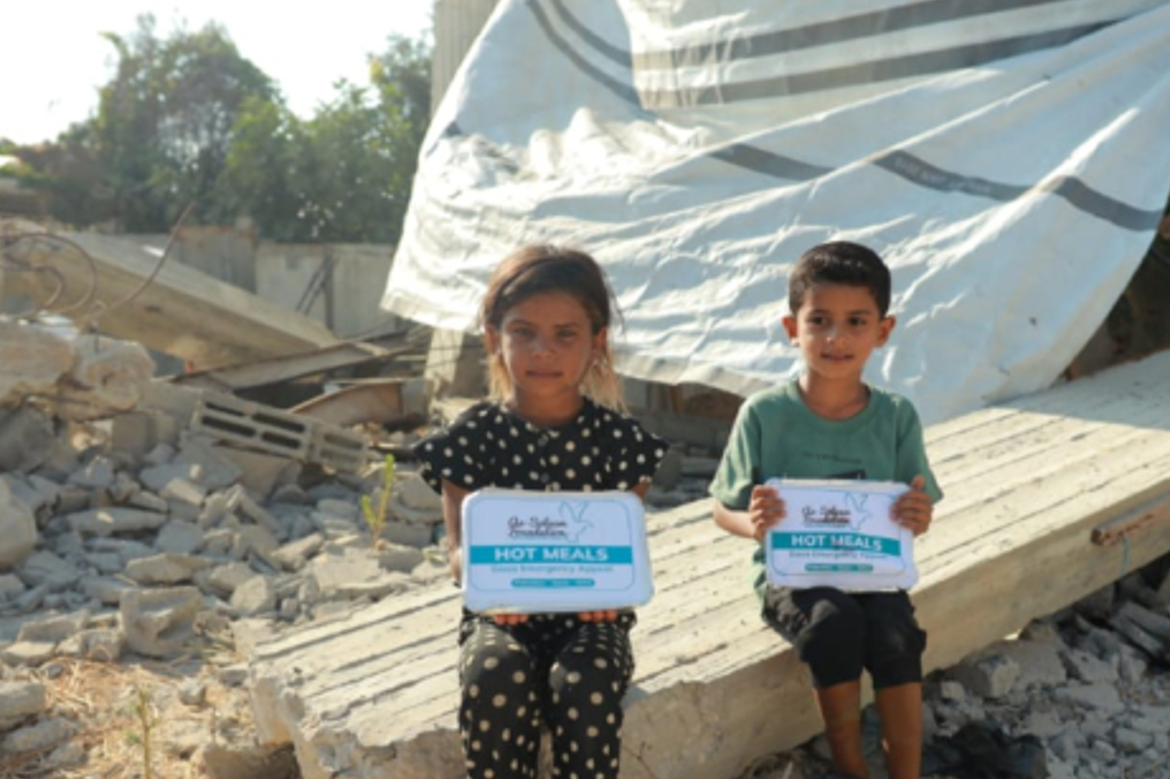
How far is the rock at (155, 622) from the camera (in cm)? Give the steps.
Edges: (118, 611), (202, 611)
Real size ≈ 29.4 cm
Size in the image = 202 − 118 = 84 px
Focal length ≈ 1100 px
Distance from the camera = focal length × real size ÷ size in the image = 1100 × 29.4 ÷ 84 = 385.0 cm
